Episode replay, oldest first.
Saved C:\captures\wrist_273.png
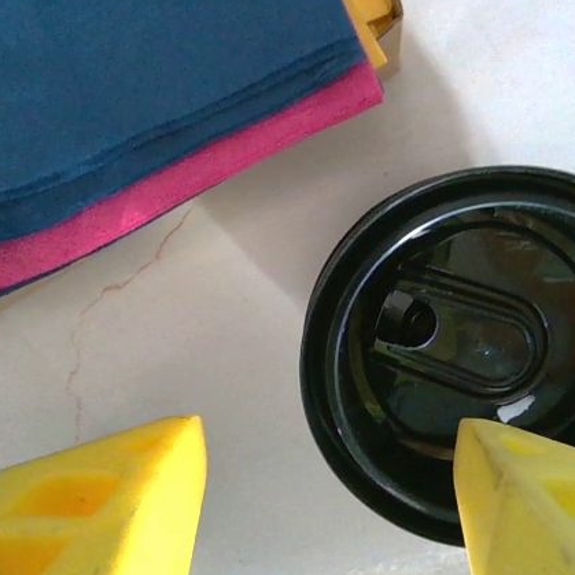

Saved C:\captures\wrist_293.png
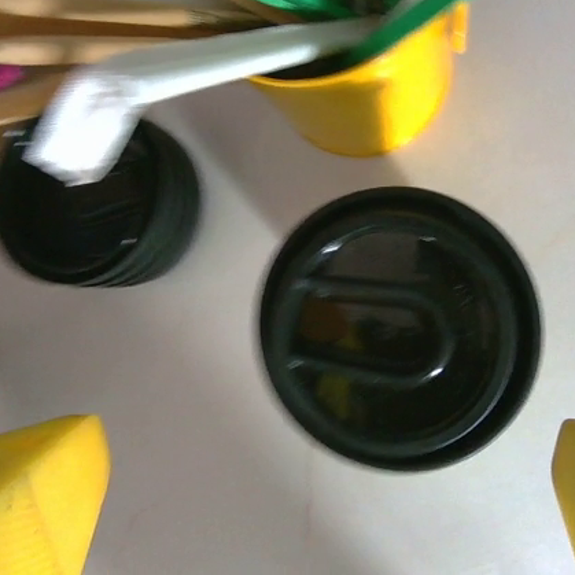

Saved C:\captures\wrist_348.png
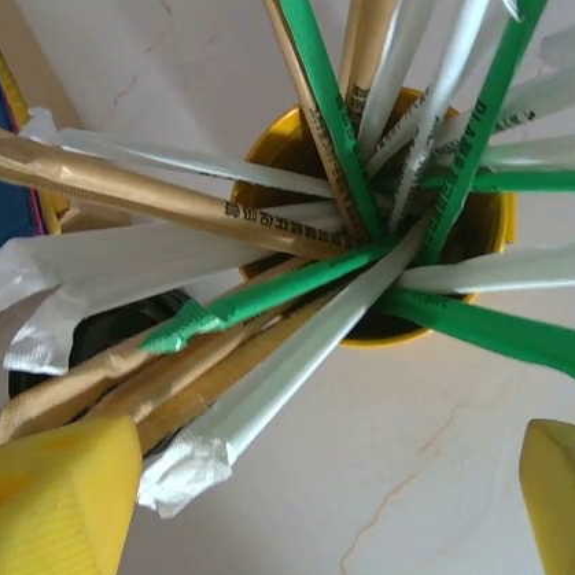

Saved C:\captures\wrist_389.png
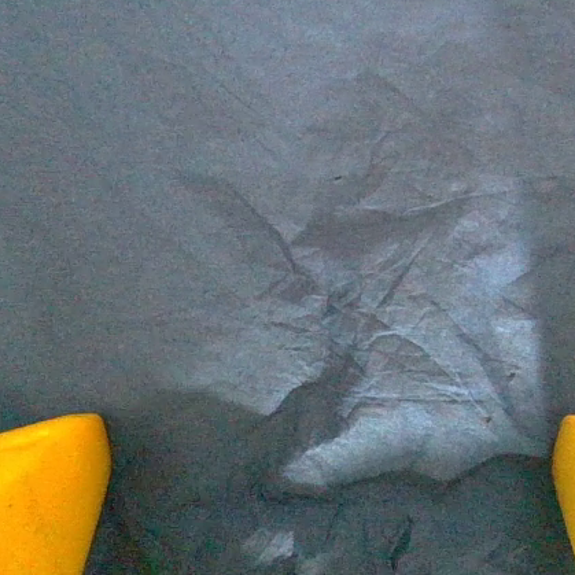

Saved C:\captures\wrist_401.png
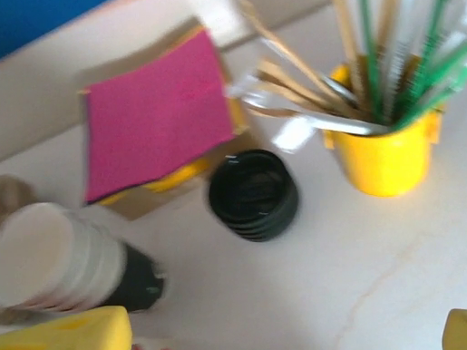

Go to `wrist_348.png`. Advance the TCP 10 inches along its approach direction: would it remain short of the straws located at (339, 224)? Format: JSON {"value": false}
